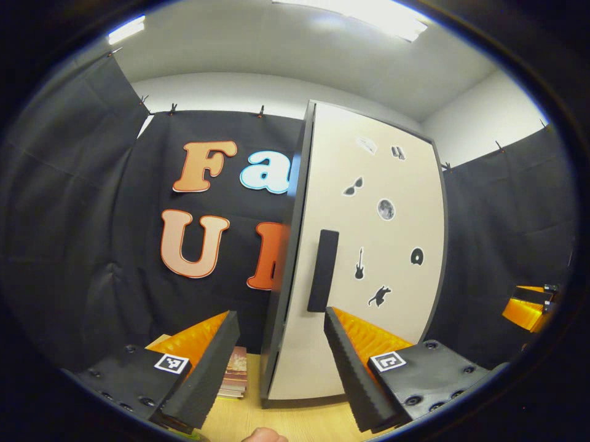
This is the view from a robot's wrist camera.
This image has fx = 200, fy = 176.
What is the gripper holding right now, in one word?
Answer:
Nothing
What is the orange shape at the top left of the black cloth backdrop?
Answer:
It is a large decorative letter F.
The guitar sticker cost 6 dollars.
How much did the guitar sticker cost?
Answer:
6 dollars
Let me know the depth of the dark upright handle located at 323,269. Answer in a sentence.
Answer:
In this image, the depth of the dark upright handle located at 323,269 is roughly 32.2 centimetres.
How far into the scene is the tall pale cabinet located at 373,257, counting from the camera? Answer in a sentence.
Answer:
The camera depth at the tall pale cabinet located at 373,257 is 35.4 centimetres.
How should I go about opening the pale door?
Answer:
Grip the dark upright bar on its left side and pull gently, keeping the space in front of the door clear.
